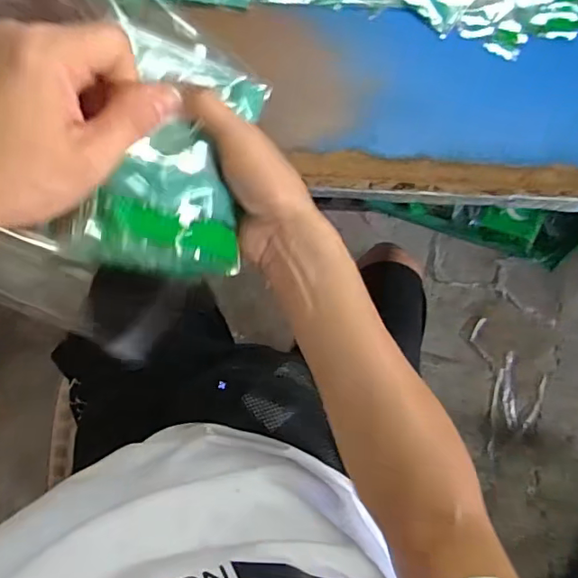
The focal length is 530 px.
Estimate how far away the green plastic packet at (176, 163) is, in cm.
34.4
